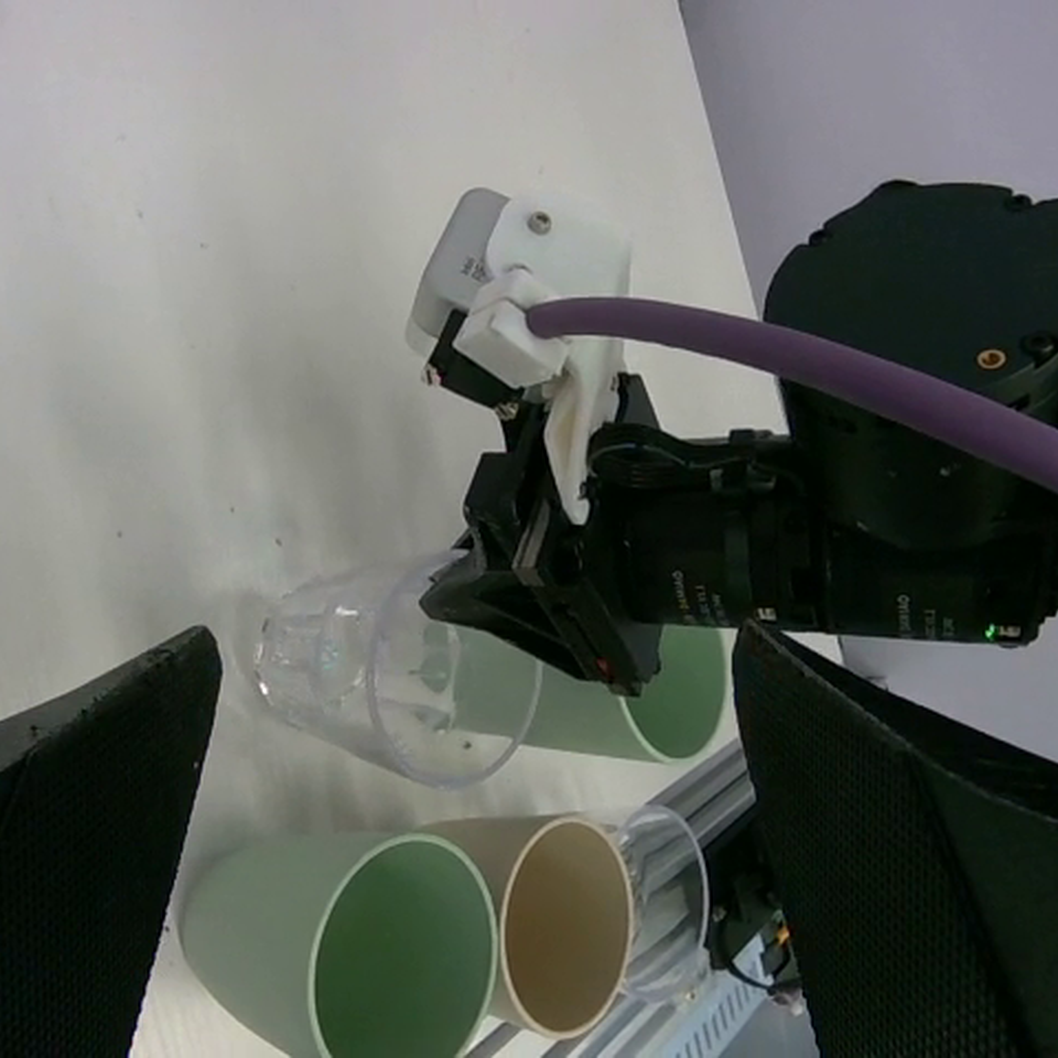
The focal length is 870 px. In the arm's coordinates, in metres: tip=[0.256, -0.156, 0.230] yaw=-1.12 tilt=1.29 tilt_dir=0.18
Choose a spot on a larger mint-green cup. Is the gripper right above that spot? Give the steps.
Larger mint-green cup: at (349, 946)
Going straight down, the gripper lands at: (36, 721)
Gap right in the picture ≈ 0.116 m
Gap up in the picture ≈ -0.080 m
Picture right, in the arm's axes = (cos(yaw), sin(yaw)) = (cos(-1.12), sin(-1.12)) = (0.436, -0.900)
Picture up, in the arm's axes = (-sin(yaw), cos(yaw)) = (0.900, 0.436)
Move = gap right × picture right + gap up × picture up = 0.116 × (0.436, -0.900) + (-0.080) × (0.900, 0.436) = (-0.021, -0.139) m
New position = tip + move = (0.256, -0.156) + (-0.021, -0.139) = (0.235, -0.295) m
Length of the move = √((-0.021)² + (-0.139)²) = 0.141 m
Lined up (within 0.02 m)? 0.141 ≥ 0.02, so no
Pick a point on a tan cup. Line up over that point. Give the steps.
Tan cup: at (556, 871)
Going straight down, the gripper lands at: (36, 721)
Gap right in the picture ≈ 0.191 m
Gap up in the picture ≈ -0.055 m
Picture right, in the arm's axes = (cos(yaw), sin(yaw)) = (cos(-1.12), sin(-1.12)) = (0.436, -0.900)
Picture up, in the arm's axes = (-sin(yaw), cos(yaw)) = (0.900, 0.436)
Move = gap right × picture right + gap up × picture up = 0.191 × (0.436, -0.900) + (-0.055) × (0.900, 0.436) = (0.034, -0.196) m
New position = tip + move = (0.256, -0.156) + (0.034, -0.196) = (0.290, -0.352) m
Length of the move = √(0.034² + (-0.196)²) = 0.199 m
Lined up to begin with (within 0.02 m)? 0.199 ≥ 0.02, so no
